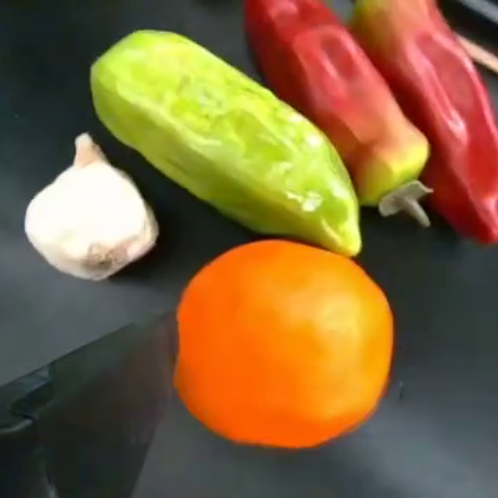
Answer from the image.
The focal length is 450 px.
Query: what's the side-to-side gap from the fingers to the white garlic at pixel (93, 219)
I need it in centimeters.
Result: 8.9 cm to the left.
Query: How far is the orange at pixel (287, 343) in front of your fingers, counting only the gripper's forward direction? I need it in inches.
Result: Approximately 0.7 in.
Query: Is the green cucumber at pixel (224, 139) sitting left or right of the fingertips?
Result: Left.
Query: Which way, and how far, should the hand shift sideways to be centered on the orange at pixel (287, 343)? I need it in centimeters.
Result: 1.6 cm to the left.
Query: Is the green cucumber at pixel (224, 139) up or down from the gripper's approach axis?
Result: Up.
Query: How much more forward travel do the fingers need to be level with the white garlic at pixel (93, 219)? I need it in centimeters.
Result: Approximately 6.2 cm.
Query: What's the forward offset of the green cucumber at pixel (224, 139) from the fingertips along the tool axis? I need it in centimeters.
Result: Approximately 7.1 cm.
